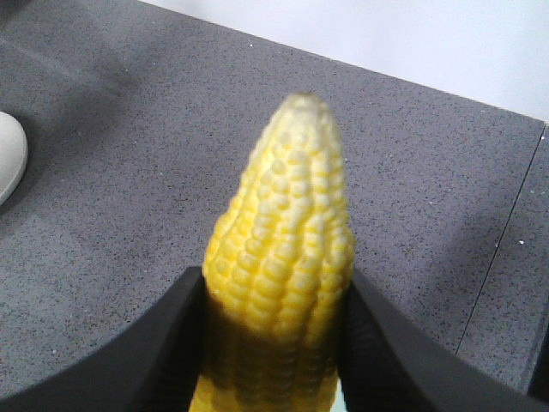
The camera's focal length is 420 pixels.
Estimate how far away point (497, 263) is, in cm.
42.2
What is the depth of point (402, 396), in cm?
6.7
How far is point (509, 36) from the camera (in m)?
0.429
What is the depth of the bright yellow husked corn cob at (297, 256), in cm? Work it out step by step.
Physical size ≈ 3.7 cm
Edges: (206, 248), (352, 262)
Apparent size = √((352 - 206)² + (262 - 248)²) = 147 px
Depth = focal length · physical size / apparent size = 420 · 3.7 / 147 = 10.6 cm
